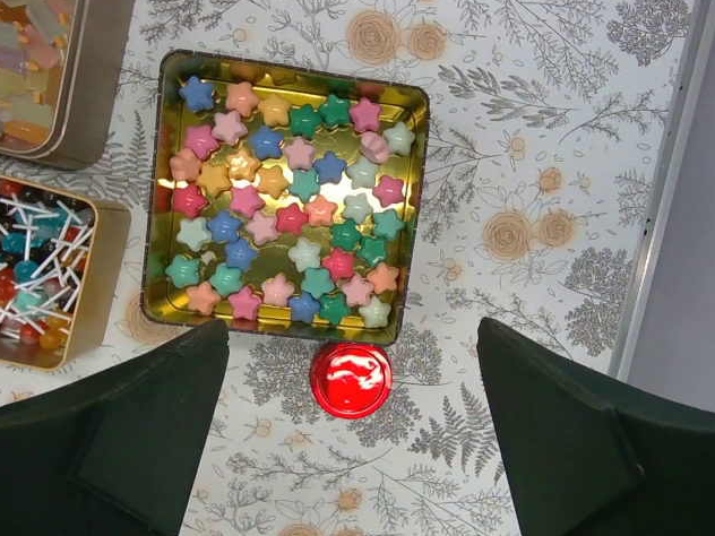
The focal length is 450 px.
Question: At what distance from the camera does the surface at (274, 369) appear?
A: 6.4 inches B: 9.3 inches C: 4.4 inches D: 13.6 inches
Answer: D: 13.6 inches

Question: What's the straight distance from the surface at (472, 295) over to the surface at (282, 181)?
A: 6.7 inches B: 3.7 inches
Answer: A: 6.7 inches

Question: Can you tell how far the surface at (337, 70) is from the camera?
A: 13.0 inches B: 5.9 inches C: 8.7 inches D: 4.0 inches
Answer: A: 13.0 inches

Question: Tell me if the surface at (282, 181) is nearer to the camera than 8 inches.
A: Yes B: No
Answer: B: No

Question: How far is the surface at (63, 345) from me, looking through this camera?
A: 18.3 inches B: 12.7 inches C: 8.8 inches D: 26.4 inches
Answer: B: 12.7 inches

